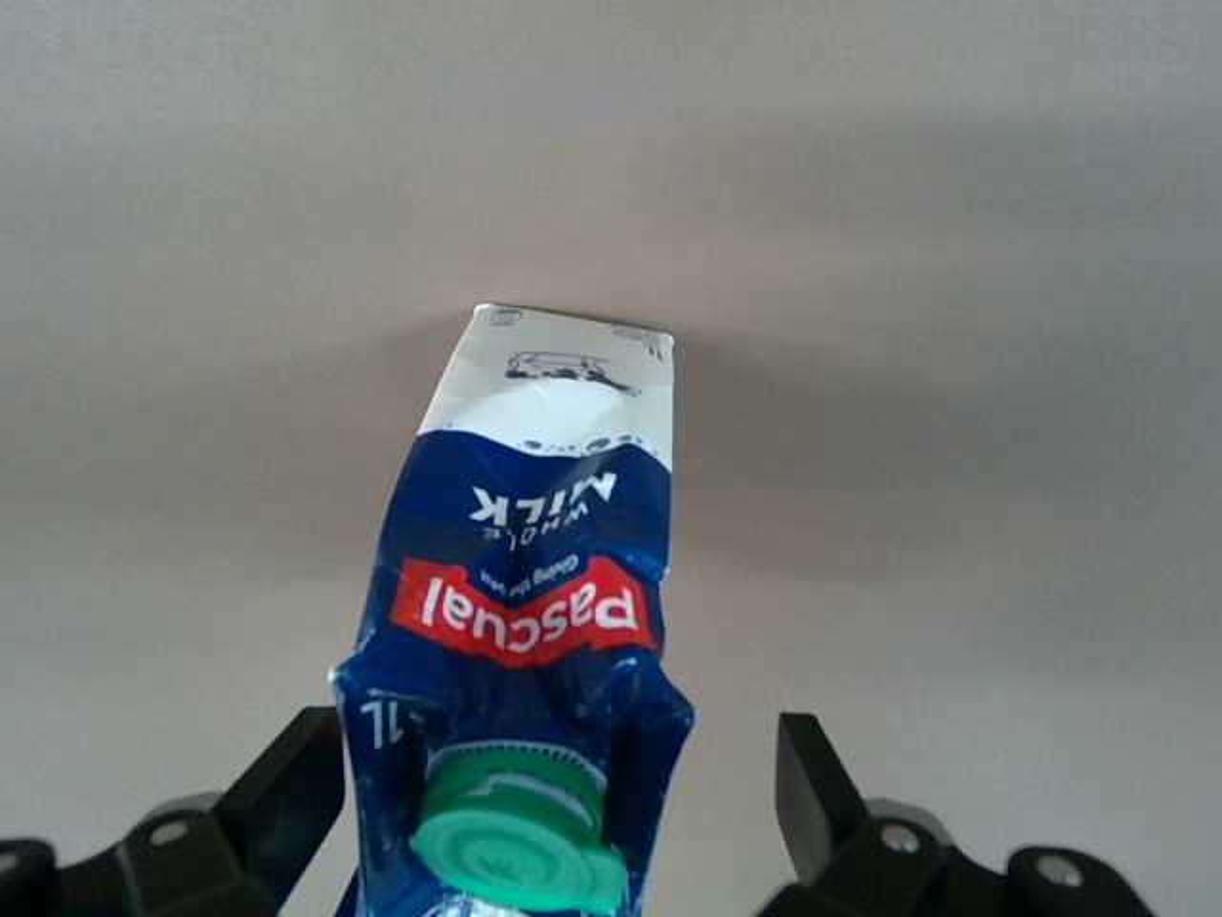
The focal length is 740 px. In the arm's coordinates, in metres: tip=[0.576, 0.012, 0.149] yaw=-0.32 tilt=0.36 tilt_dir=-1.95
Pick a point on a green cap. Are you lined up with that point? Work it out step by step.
Green cap: pixel (522, 854)
Spot straight below the gripper: (592, 435)
Error right in the image ≈ -0.003 m
Error up in the image ≈ 0.021 m (as if seen from straight overhead; perspective puts the point's pixel below the landing spot)
Image right, in the arm's axes = (cos(yaw), sin(yaw)) = (cos(-0.32), sin(-0.32)) = (0.949, -0.315)
Image up, in the arm's axes = (-sin(yaw), cos(yaw)) = (0.315, 0.949)
Move = error right * image right + error up * image up = -0.003 * (0.949, -0.315) + 0.021 * (0.315, 0.949) = (0.004, 0.021) m
Goal = tip + move = (0.576, 0.012) + (0.004, 0.021) = (0.580, 0.033) m
Distance to move = sqrt(0.004^2 + 0.021^2) = 0.021 m
Lined up (within 0.02 m)? 0.021 >= 0.02, so no
